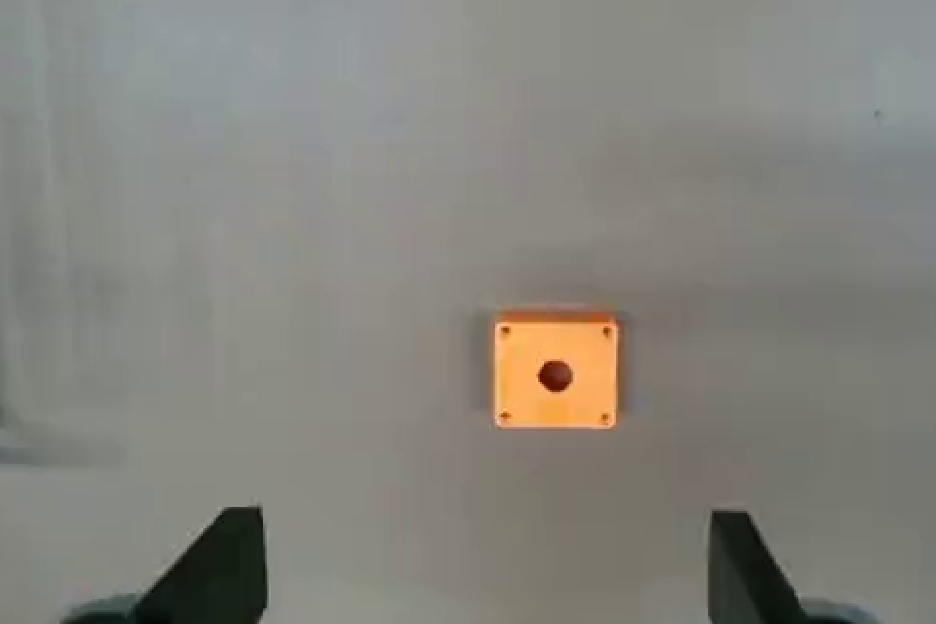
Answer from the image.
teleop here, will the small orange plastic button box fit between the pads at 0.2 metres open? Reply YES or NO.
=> YES.
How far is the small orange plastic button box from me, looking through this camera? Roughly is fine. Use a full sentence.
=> The camera sees the small orange plastic button box at a depth of 0.48 metres.
